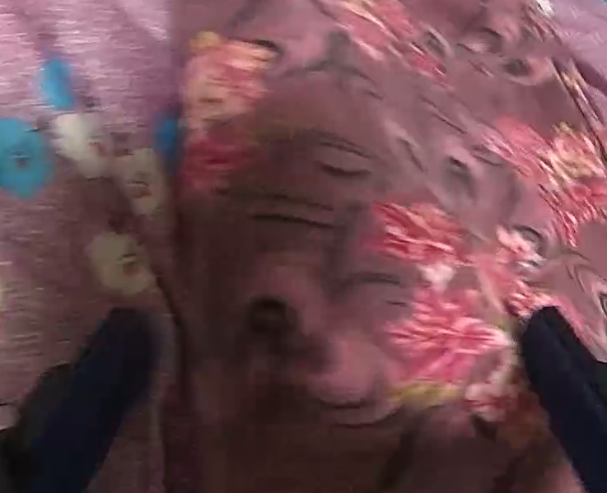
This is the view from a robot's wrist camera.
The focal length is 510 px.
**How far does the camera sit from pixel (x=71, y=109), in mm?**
126

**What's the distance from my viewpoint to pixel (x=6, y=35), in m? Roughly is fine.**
0.12

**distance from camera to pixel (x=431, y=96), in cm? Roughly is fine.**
15

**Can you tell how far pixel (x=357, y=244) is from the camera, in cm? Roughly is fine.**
10

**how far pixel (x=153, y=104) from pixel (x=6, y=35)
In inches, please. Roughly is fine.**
2

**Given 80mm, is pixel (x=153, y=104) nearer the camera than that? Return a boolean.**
false

